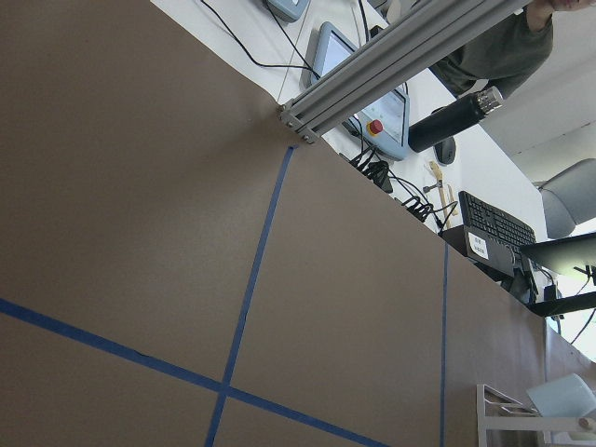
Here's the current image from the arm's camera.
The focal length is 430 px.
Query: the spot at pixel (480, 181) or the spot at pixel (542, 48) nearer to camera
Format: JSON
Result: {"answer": "spot at pixel (480, 181)"}
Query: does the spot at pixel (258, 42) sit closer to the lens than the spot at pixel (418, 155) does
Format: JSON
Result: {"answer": true}
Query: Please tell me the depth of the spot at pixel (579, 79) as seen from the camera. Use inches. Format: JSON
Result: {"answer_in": 84.8}
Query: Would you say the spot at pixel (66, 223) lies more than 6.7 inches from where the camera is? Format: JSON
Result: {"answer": true}
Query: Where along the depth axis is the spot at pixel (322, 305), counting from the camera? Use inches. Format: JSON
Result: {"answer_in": 22.7}
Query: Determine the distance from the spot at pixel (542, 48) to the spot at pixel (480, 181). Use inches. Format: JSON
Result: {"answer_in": 26.9}
